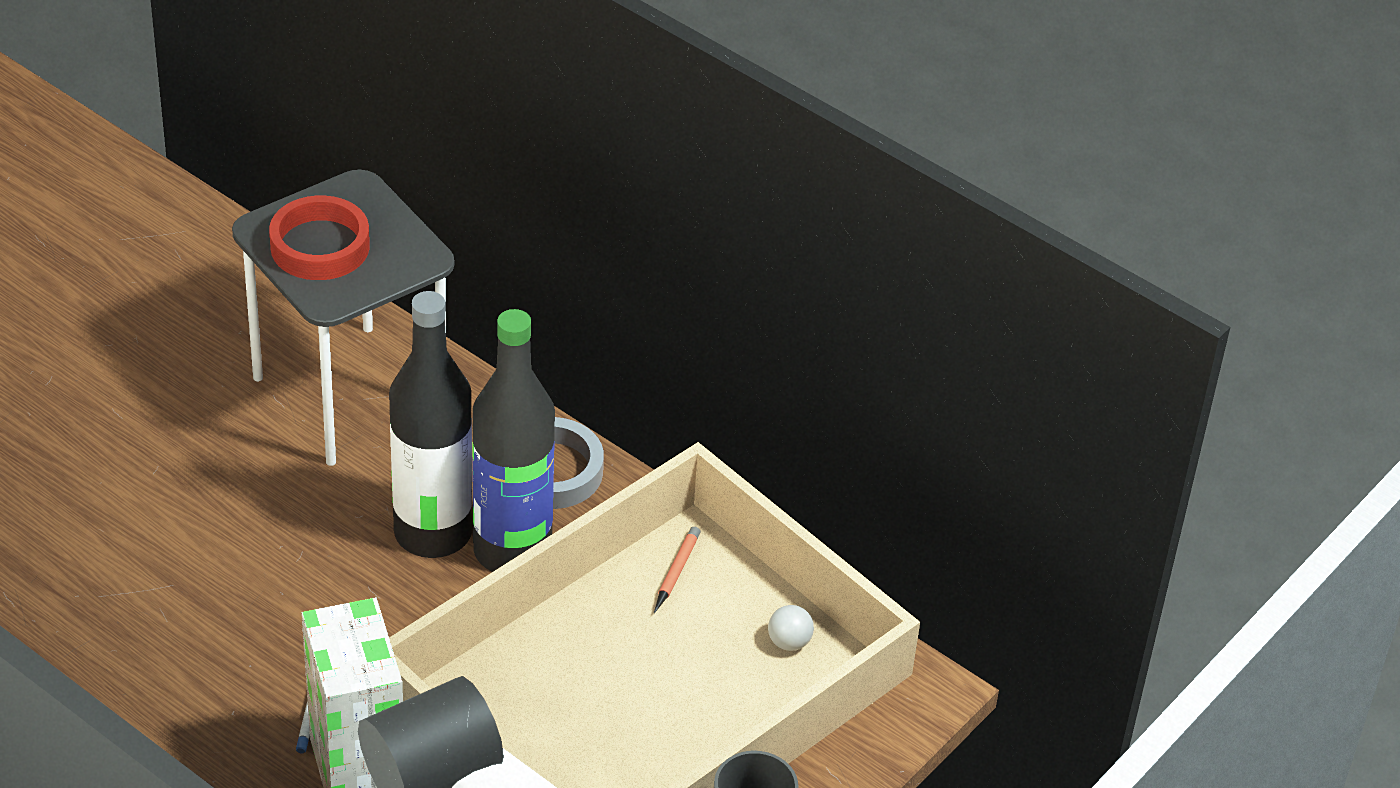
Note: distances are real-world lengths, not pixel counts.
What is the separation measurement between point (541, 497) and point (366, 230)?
30.9 cm

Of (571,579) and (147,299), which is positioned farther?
(147,299)

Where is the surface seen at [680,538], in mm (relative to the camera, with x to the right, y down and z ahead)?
(-19, 140, 2912)

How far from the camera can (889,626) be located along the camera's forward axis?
2.779 m

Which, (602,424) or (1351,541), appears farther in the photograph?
(602,424)

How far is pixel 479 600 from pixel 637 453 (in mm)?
762

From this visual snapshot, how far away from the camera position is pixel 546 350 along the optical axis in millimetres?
3514

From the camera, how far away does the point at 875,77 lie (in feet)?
15.167

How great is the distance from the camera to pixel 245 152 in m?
3.714

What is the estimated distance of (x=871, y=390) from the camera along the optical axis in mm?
3154

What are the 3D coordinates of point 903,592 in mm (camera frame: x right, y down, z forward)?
(224, 219, 3310)

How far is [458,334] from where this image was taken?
11.876 ft

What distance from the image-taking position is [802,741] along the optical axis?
8.931 ft

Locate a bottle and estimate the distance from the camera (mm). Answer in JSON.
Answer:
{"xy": [512, 452], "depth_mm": 2751}

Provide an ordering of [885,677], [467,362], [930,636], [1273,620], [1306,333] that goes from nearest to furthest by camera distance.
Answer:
1. [1273,620]
2. [885,677]
3. [467,362]
4. [930,636]
5. [1306,333]

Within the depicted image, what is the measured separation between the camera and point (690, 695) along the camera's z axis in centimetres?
277.5

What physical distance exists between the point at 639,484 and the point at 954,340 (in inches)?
14.94

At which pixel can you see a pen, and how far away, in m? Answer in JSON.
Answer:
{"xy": [677, 566], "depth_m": 2.872}

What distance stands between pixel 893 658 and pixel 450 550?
0.444 m
